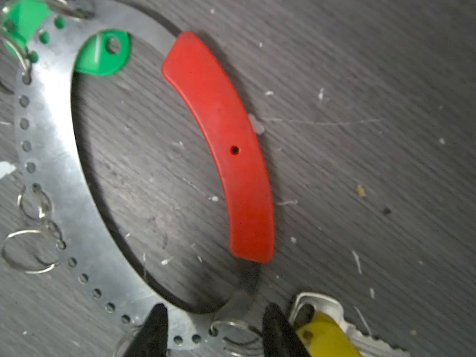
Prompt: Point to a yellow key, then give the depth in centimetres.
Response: <338, 356>, 10 cm

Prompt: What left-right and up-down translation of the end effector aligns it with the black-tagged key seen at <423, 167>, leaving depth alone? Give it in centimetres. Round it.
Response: No black-tagged key visible.

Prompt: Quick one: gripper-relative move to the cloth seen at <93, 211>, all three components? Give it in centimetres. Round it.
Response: Not in this picture.

